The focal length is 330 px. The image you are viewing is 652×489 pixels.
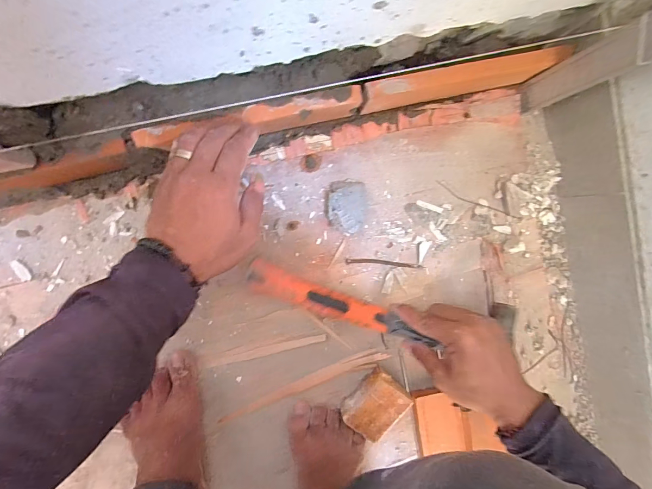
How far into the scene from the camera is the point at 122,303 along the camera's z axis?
22.5 centimetres

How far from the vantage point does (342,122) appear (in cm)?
38.7

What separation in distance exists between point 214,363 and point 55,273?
8.20 inches

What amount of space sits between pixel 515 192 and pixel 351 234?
0.682 ft

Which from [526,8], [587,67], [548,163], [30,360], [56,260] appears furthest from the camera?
[548,163]

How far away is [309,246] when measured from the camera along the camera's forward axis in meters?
0.41

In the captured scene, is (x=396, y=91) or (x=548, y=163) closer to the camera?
(x=396, y=91)

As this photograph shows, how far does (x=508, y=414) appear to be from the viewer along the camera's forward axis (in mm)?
301

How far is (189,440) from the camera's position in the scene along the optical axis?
0.39m

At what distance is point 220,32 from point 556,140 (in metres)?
0.41

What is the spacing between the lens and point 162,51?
24.1 centimetres

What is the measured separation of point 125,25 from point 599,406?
2.127 ft

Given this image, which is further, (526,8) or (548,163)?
(548,163)

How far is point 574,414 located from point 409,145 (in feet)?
1.45

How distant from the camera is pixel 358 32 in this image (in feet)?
0.90

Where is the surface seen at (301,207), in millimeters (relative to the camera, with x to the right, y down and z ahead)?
(-30, -44, 401)

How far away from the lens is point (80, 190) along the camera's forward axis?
373mm

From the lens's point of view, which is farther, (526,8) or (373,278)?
(373,278)

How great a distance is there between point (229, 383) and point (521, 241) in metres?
0.40

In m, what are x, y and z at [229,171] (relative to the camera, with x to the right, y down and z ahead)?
(-0.080, -0.060, 0.273)

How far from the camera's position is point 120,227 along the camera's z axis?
38.2cm

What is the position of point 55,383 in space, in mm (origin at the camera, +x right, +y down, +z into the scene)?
(-156, 80, 192)

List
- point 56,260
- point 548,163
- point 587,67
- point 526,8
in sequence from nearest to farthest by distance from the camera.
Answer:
point 526,8
point 587,67
point 56,260
point 548,163
